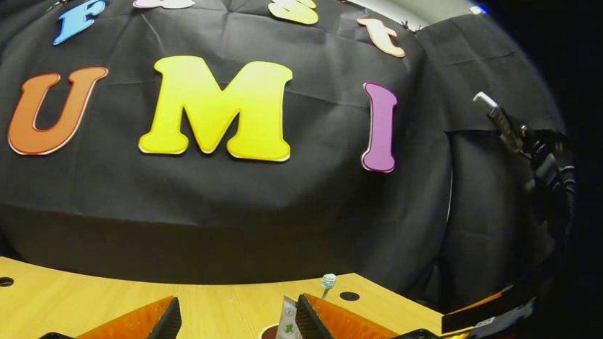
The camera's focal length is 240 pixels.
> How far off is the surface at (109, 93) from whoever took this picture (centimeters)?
It's about 37.6cm away.
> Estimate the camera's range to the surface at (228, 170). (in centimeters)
Close to 47.9cm.
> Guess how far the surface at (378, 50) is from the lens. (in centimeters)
Somewhere near 76.3cm.
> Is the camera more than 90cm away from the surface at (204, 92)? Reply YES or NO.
NO
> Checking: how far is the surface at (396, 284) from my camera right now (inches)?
I'd estimate 29.6in.
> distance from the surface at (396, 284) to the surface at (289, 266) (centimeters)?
My estimate is 53.5cm.
